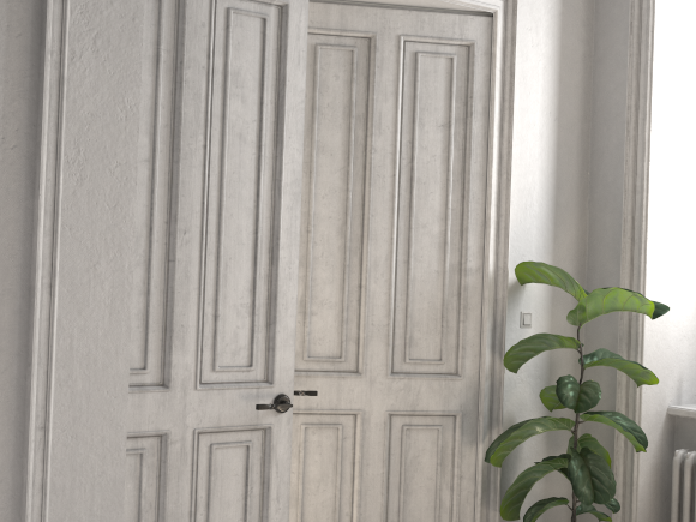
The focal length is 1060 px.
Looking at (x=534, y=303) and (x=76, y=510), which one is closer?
(x=76, y=510)

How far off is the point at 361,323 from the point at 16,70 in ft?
6.74

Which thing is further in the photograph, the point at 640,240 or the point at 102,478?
the point at 640,240

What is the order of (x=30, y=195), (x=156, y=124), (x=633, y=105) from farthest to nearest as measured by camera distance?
(x=633, y=105), (x=156, y=124), (x=30, y=195)

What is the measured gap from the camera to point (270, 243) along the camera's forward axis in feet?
14.6

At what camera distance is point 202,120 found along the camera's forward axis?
166 inches

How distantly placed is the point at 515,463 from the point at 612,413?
0.58 m

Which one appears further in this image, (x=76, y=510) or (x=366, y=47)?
(x=366, y=47)

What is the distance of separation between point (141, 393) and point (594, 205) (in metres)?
2.67

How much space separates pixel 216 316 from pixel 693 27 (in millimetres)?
2930

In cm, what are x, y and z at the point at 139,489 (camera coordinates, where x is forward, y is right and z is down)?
(410, -81, 89)

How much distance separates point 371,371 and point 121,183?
1643 mm

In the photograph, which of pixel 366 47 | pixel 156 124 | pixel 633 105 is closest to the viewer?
pixel 156 124

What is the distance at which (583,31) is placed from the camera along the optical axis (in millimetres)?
5559

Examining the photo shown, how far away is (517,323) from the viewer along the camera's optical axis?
5302mm

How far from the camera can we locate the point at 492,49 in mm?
5165

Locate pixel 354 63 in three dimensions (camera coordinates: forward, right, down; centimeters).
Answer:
(502, 3, -93)

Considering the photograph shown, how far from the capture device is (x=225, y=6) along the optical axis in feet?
14.1

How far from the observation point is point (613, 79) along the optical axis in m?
5.50

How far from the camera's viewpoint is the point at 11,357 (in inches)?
147

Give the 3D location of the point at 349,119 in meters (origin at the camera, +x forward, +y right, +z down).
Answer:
(5.02, 0.01, -0.67)

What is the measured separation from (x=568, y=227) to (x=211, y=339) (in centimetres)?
213

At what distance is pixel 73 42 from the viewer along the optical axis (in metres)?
3.85
